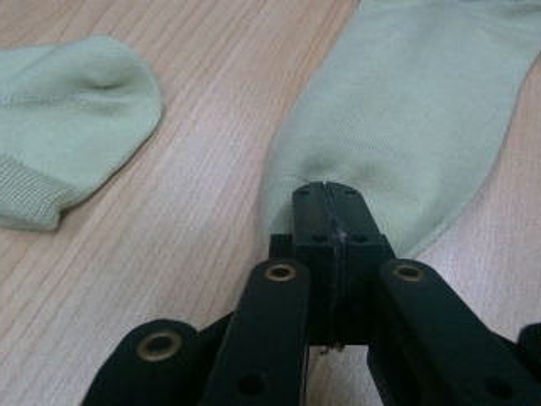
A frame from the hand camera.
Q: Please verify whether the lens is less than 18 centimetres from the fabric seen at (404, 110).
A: yes
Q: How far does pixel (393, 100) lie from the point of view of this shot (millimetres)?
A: ~137 millimetres
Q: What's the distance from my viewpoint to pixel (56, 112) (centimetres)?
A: ~13.0 centimetres
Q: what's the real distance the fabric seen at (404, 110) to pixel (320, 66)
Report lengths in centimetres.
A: ~3.9 centimetres
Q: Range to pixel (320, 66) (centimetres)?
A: ~14.9 centimetres
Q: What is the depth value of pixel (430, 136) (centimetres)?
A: ~12.9 centimetres
